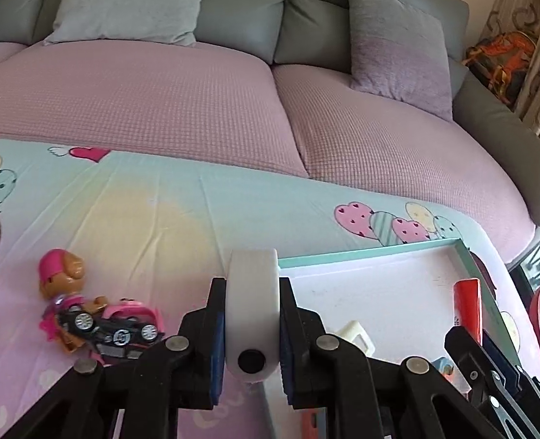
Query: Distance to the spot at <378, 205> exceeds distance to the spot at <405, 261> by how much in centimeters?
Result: 6.8 cm
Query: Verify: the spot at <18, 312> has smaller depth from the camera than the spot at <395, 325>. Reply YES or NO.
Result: YES
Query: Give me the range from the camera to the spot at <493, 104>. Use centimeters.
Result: 83.4 cm
